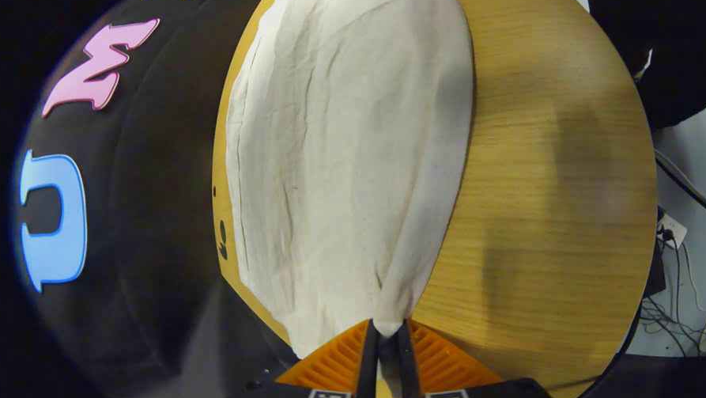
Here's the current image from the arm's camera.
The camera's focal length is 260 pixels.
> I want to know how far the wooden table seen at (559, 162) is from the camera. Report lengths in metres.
around 0.068 m
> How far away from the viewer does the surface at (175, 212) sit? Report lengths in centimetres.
around 52.5 cm
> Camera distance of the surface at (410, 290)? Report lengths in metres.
around 0.118 m
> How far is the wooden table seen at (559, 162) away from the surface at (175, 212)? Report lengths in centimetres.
around 69.7 cm
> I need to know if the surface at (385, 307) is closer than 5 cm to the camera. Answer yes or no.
no
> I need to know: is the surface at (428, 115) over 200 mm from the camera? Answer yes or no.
no
